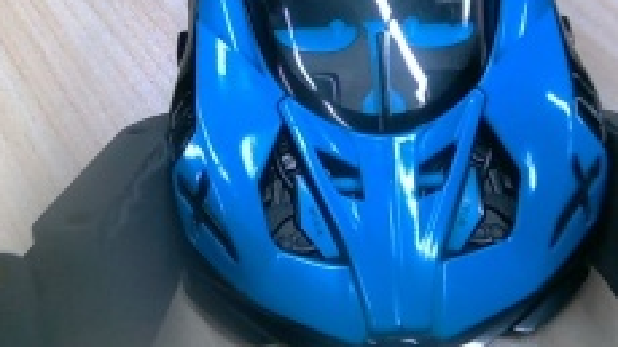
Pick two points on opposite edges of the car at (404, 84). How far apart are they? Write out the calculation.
Real size ≈ 5.7 cm
Edges: (178, 84), (589, 84)
Apparent size = 589 − 178 = 411 px
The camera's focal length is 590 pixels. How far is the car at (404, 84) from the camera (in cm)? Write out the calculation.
Depth = focal length × real size ÷ apparent size = 590 × 5.7 ÷ 411 = 8.2 cm
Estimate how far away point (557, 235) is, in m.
0.075
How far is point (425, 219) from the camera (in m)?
0.073
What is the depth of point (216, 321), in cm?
9.7
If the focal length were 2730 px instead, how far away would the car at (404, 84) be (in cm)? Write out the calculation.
Depth = focal length × real size ÷ apparent size = 2730 × 5.7 ÷ 411 = 37.9 cm
